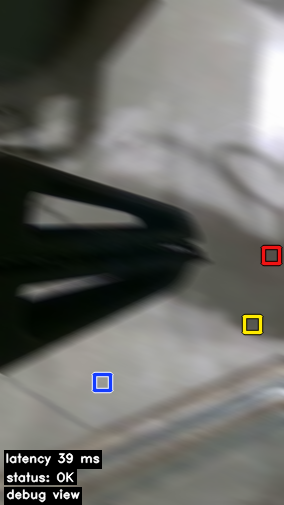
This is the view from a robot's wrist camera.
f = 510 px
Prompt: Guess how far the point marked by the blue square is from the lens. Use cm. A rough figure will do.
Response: 58 centimeters or so.

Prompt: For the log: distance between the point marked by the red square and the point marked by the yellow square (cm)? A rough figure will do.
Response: About 7 centimeters, straight-line.

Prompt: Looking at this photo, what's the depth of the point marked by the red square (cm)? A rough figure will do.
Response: About 50 centimeters.

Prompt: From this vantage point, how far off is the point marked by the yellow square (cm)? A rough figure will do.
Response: I'd estimate 52 centimeters.

